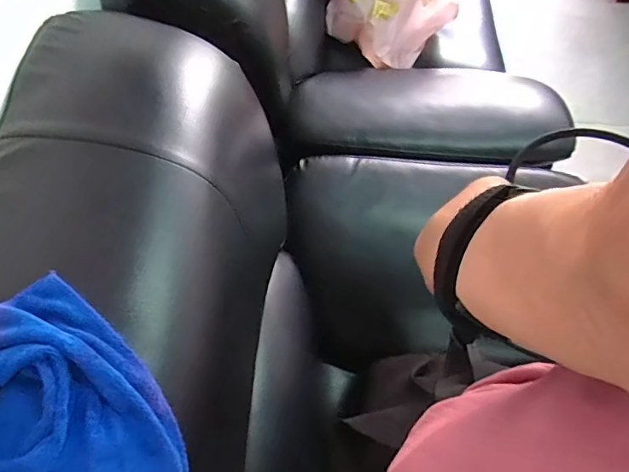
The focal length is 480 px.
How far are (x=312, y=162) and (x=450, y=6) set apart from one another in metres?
0.67

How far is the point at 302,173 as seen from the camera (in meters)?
0.93

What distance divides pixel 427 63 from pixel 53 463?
1292 millimetres

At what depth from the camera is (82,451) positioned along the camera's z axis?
0.33 m

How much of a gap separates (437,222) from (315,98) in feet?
2.61

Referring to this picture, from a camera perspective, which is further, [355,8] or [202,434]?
[355,8]

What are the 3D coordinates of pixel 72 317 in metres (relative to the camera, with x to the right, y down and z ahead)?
(-0.192, 0.064, 0.372)

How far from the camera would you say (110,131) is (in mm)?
462

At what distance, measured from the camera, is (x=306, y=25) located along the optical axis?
1.16m

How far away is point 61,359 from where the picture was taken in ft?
1.12

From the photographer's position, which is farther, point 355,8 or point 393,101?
point 355,8

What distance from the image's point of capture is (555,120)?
3.605ft

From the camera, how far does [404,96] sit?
1.10 metres

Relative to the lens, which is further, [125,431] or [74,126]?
[74,126]

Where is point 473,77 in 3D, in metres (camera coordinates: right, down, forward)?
(0.378, -0.380, 1.147)

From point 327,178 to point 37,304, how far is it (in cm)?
63.3

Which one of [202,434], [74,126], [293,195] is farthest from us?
[293,195]

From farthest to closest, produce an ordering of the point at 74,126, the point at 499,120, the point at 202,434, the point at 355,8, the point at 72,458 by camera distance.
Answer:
the point at 355,8 > the point at 499,120 > the point at 202,434 > the point at 74,126 > the point at 72,458

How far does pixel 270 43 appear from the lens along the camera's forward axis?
881mm

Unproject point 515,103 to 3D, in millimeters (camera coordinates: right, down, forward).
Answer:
(455, -302, 1102)

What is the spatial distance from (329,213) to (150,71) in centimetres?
47.8

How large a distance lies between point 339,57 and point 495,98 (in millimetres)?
402

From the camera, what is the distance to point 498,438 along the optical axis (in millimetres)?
238
